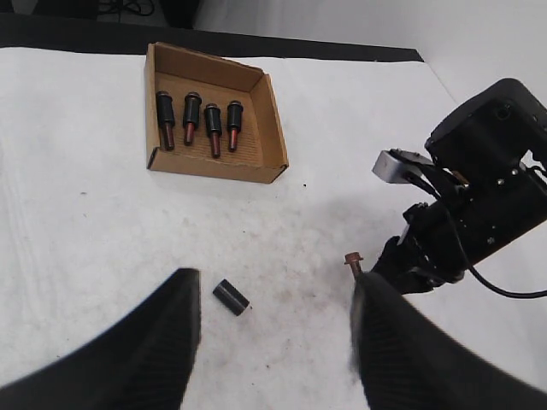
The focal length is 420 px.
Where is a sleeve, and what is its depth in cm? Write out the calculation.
Pixel: (231, 298)
Endpoints: (217, 284), (243, 310)
Apparent size = √((243 - 217)² + (310 - 284)²) = 37 px
Real size ≈ 3.4 cm
Distance from the camera = focal length · real size / apparent size = 420 · 3.4 / 37 = 38.6 cm
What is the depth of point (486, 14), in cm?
76.6
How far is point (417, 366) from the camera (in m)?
0.074
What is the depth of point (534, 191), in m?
0.309
